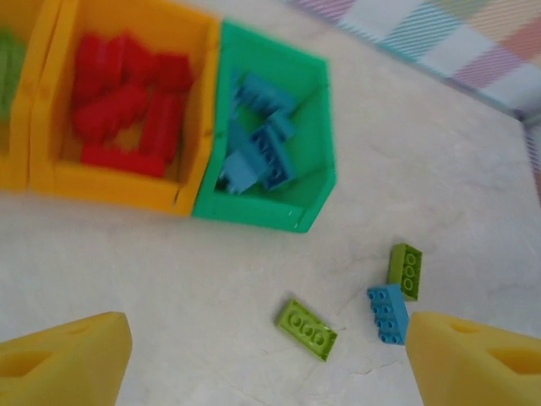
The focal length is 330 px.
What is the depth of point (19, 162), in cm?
22.6
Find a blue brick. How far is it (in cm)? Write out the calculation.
Position in the image: (389, 313)
Endpoints: (382, 286), (399, 344)
Apparent size = sqrt((399 - 382)^2 + (344 - 286)^2) = 60 px
Physical size: about 6.4 cm
Distance from the camera = focal length * physical size / apparent size = 330 * 6.4 / 60 = 35.2 cm
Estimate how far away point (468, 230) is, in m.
0.51
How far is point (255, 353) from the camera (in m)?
0.31
